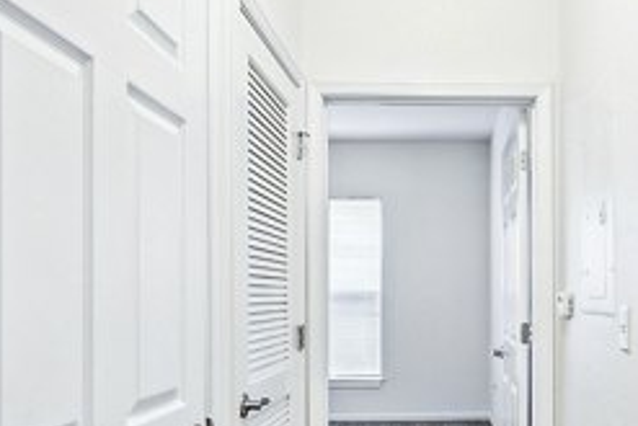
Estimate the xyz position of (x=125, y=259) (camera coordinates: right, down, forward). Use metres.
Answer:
(-0.31, 0.09, 1.27)

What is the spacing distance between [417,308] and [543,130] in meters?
4.05

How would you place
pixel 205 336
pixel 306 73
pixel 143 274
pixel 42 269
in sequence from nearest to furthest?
pixel 42 269, pixel 143 274, pixel 205 336, pixel 306 73

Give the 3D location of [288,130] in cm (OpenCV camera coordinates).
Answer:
(-9, -27, 257)

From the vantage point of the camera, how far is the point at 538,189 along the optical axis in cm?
264

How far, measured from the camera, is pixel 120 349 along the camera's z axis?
48.6 inches

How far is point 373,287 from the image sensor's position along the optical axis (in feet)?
21.5

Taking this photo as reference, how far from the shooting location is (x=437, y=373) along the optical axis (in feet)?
21.0

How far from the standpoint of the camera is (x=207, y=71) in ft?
5.63

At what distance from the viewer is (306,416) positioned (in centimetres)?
266

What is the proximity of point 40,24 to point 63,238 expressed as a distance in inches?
11.3

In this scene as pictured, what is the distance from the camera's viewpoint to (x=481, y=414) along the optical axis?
6.26 meters

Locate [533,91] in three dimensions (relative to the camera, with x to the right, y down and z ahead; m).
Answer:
(0.84, -0.47, 2.70)

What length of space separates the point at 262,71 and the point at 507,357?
1.88 meters

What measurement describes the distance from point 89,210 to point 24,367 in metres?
0.27

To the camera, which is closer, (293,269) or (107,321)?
(107,321)

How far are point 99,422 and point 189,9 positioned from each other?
2.94 ft

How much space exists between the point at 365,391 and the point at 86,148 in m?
5.64

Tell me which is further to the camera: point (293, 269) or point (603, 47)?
point (293, 269)

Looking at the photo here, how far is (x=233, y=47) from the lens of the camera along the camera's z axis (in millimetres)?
1918

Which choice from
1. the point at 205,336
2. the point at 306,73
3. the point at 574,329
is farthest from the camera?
the point at 306,73

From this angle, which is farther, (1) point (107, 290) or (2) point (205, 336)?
(2) point (205, 336)

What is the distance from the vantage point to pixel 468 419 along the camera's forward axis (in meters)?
6.25
